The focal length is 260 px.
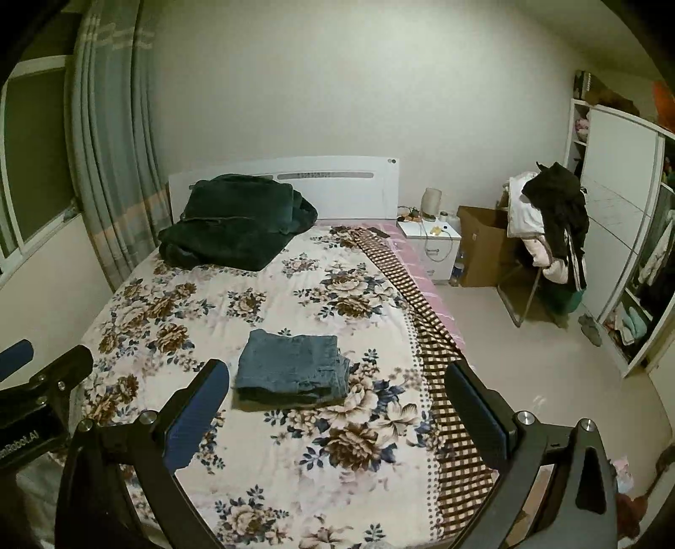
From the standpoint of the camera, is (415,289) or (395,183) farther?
(395,183)

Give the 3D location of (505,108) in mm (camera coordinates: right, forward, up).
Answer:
(1473, 1403, 1529)

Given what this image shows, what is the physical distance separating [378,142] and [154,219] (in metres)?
1.827

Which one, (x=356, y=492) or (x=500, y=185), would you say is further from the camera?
(x=500, y=185)

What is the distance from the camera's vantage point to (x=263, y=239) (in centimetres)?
143.9

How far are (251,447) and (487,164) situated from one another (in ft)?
8.006

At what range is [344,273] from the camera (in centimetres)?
135.1

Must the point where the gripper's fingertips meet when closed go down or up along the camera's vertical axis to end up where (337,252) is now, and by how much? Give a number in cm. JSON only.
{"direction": "up", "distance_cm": 25.3}

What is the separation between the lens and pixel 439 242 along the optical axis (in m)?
1.802

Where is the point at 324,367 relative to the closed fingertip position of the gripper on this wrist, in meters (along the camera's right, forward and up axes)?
(-0.023, 0.635, -0.203)

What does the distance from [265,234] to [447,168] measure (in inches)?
59.45

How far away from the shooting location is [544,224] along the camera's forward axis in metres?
1.276

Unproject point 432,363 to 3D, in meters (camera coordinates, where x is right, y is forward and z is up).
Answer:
(0.370, 0.867, -0.274)

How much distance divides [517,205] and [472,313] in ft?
2.971

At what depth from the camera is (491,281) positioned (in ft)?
6.559

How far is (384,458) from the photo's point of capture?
0.618m

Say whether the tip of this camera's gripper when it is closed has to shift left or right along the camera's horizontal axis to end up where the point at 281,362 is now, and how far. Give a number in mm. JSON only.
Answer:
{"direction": "left", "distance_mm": 160}

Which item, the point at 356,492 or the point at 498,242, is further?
the point at 498,242

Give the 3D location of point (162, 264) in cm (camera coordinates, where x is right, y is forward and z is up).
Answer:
(-108.8, 139.1, 15.8)

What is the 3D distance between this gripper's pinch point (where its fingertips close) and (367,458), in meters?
0.678

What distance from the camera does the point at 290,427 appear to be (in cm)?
70.5

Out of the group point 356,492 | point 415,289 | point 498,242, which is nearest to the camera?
point 356,492

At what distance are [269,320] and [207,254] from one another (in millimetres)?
621

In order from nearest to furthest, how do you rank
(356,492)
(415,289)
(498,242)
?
(356,492) < (415,289) < (498,242)

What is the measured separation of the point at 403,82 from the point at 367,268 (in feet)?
4.757

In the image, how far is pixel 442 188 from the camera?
1867mm

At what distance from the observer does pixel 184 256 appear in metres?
1.326
